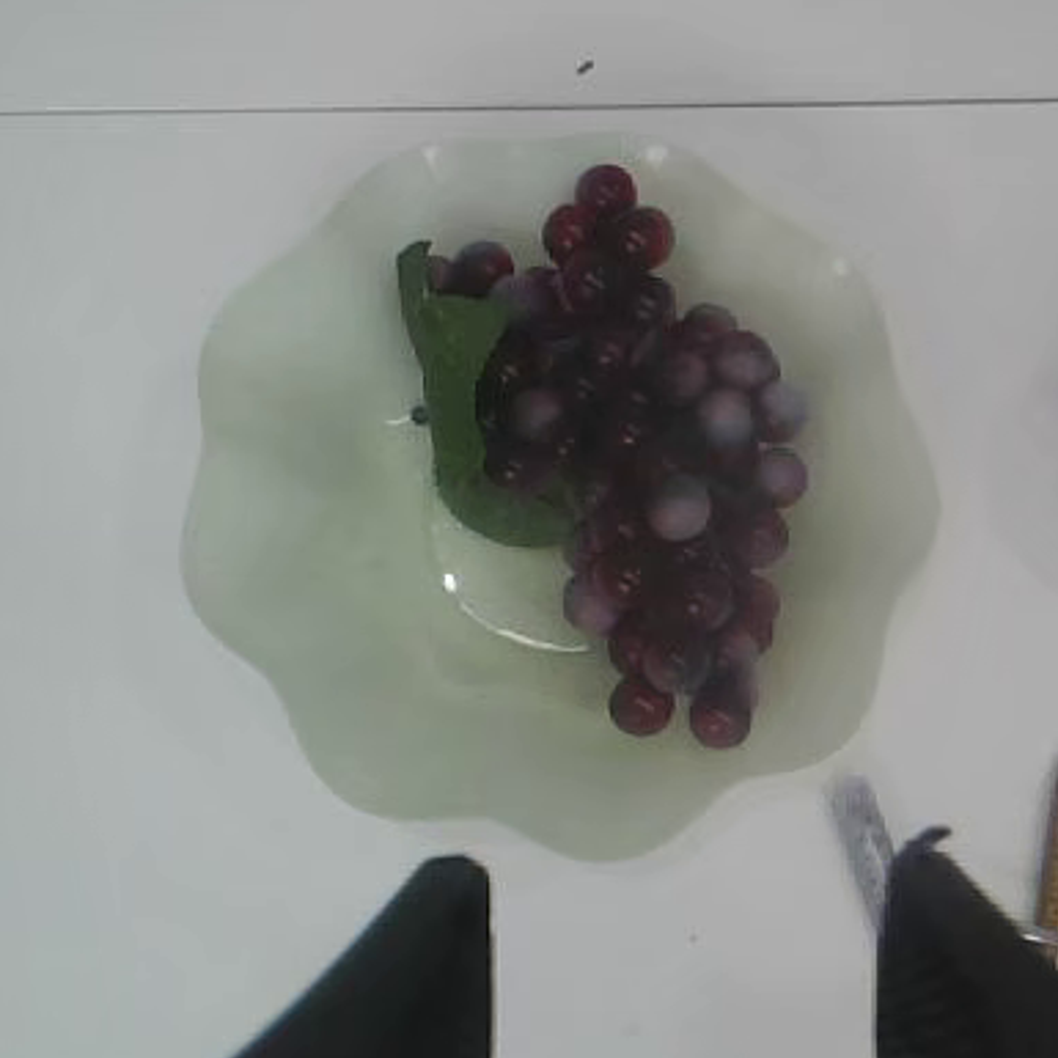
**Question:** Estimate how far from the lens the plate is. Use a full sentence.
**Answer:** In this image, the depth of the plate is roughly 42.7 centimeters.

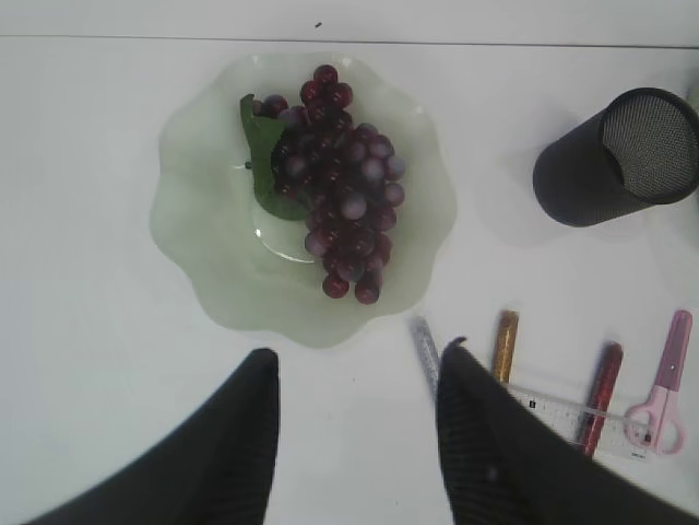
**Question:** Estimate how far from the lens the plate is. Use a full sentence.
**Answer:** In this image, the depth of the plate is roughly 40.9 centimeters.

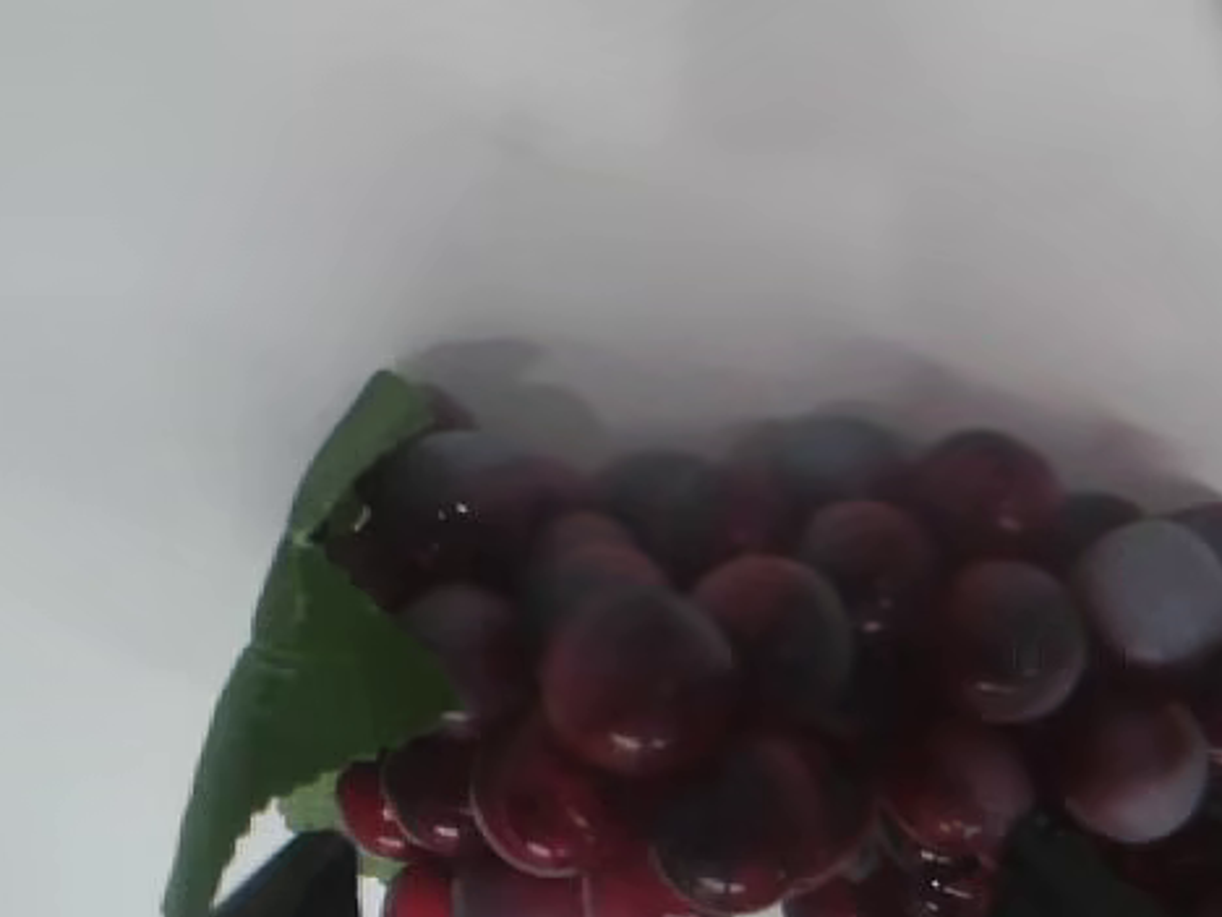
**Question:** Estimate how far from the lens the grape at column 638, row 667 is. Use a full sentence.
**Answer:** In this image, the depth of the grape at column 638, row 667 is roughly 11.7 centimeters.

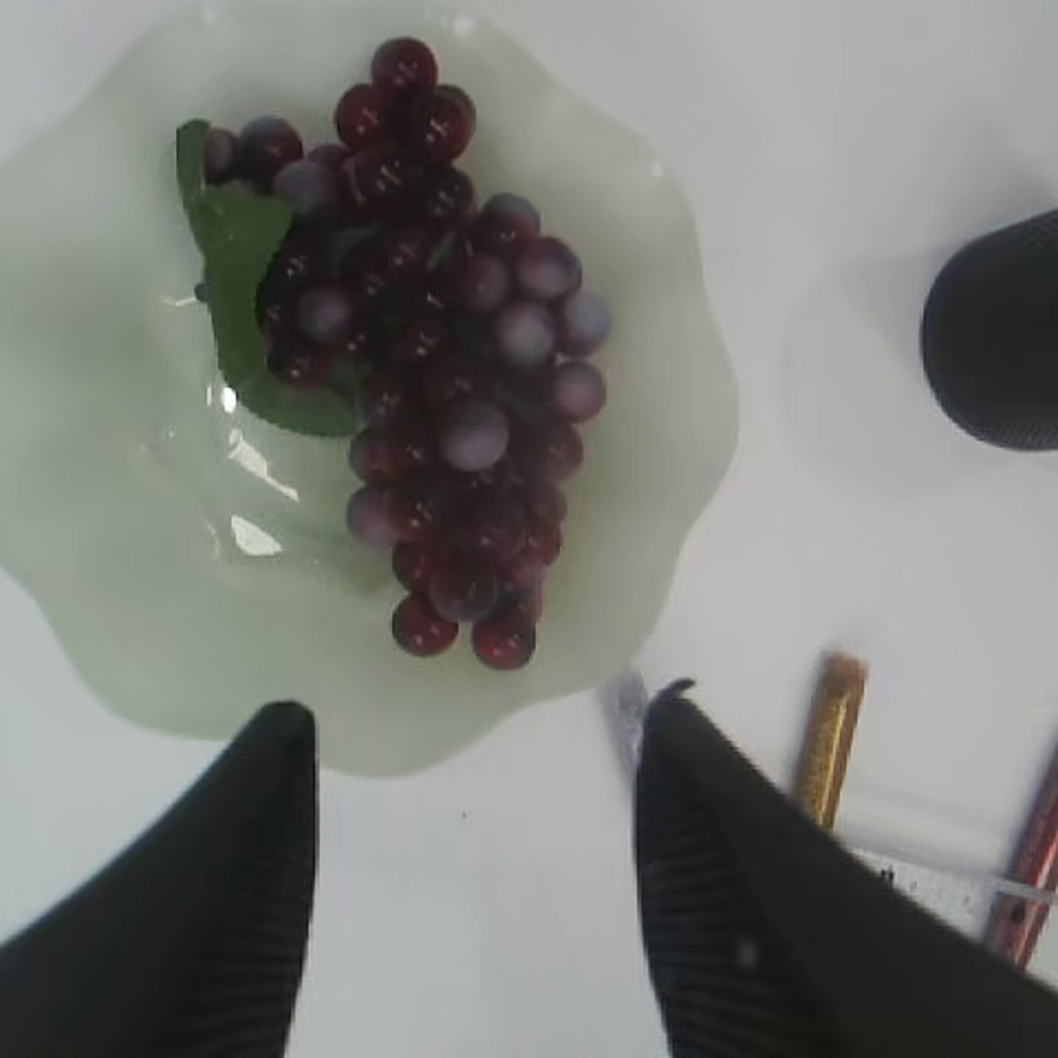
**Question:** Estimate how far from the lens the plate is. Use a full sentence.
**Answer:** In this image, the depth of the plate is roughly 33.5 centimeters.

